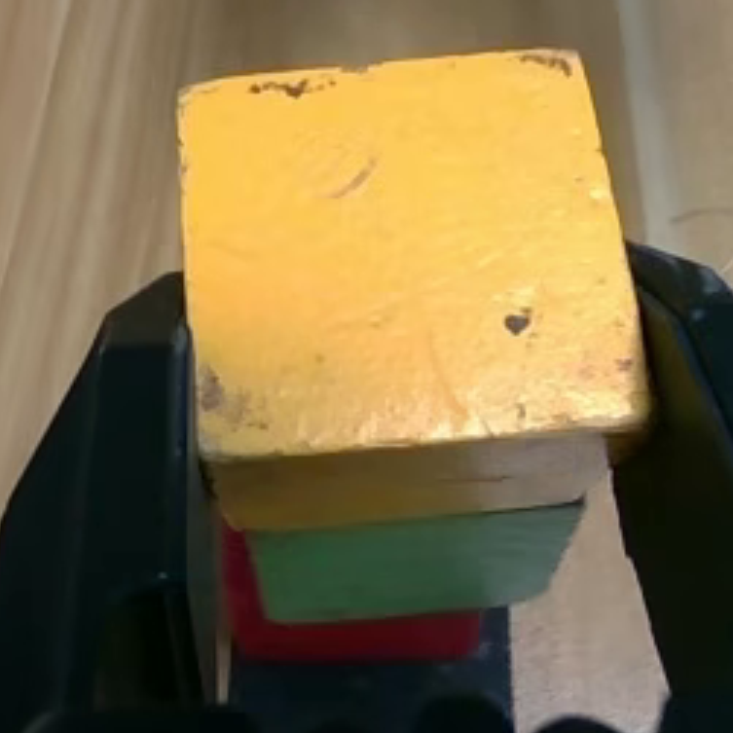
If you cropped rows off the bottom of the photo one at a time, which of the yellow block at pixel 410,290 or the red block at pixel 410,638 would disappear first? the red block
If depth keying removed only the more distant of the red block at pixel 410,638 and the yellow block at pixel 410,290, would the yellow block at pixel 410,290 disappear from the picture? no
